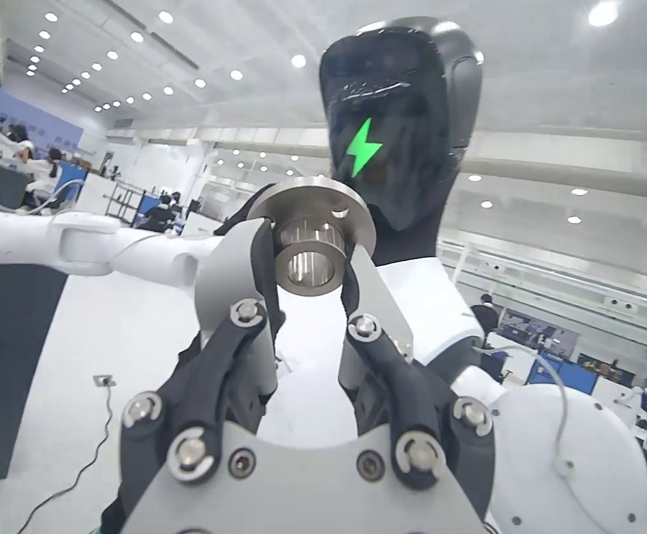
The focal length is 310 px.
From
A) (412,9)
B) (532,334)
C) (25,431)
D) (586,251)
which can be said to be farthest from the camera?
(532,334)

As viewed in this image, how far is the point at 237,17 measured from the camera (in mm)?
5428

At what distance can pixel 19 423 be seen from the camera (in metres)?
1.019

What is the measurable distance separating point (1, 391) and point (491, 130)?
25.677 ft

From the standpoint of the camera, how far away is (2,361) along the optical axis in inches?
36.18

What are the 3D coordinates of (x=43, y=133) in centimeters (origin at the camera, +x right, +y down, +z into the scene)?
(-693.0, -328.4, 663.7)

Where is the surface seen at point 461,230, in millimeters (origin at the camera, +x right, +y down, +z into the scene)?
(3762, -988, 8382)

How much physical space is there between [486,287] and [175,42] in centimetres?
995.5

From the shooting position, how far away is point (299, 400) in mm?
262

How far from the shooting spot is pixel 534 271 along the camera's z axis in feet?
25.160

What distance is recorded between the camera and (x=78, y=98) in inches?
314.23

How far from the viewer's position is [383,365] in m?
0.080

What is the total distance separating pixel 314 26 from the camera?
522.3 centimetres

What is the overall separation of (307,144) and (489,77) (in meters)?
4.440

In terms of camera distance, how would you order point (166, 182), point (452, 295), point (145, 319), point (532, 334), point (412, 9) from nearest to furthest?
point (452, 295), point (145, 319), point (412, 9), point (532, 334), point (166, 182)

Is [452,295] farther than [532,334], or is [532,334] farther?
[532,334]

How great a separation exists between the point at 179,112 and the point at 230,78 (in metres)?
2.653

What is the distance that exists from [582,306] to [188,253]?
31.638 feet

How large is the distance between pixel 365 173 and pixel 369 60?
4.42 inches

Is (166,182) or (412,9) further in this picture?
(166,182)

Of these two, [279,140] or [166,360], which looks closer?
[166,360]

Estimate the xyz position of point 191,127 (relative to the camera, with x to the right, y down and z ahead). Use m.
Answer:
(-4.072, -4.291, 8.862)

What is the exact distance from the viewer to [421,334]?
0.280m
